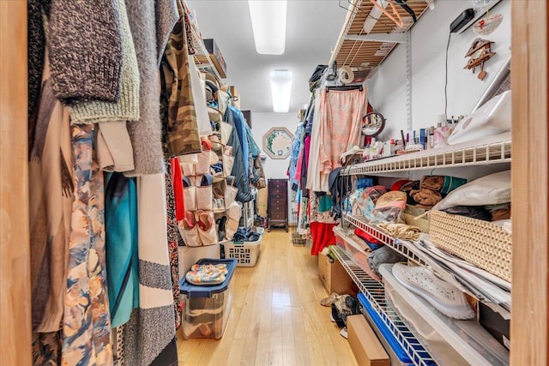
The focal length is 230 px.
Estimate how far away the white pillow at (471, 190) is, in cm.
59.9
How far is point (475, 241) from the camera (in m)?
0.562
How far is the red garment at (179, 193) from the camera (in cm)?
91.7
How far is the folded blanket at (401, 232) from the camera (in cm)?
82.4
